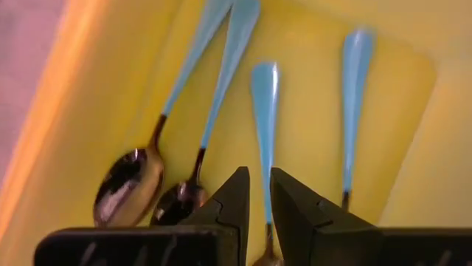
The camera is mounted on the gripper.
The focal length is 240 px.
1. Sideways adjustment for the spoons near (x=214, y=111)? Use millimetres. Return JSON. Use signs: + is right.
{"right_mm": -25}
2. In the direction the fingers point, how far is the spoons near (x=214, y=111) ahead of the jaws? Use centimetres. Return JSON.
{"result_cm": 4.8}
